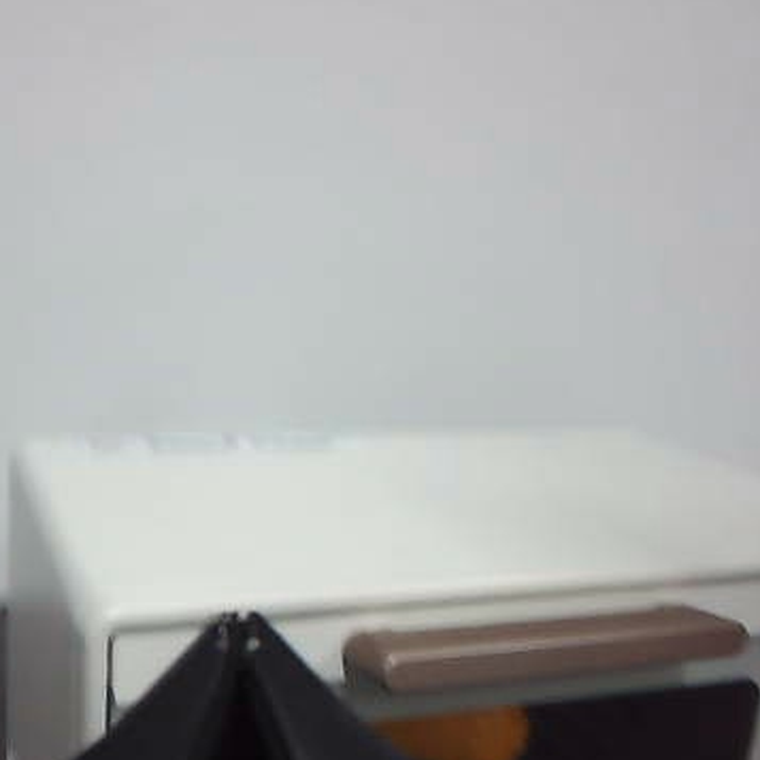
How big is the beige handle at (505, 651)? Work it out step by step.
True size ≈ 13.6 cm
Edges: (347, 665), (745, 632)
Size in pixels = √((745 - 347)² + (665 - 632)²) = 399 px
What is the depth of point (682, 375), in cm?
96.3
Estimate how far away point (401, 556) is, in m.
0.337
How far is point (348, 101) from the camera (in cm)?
78.2
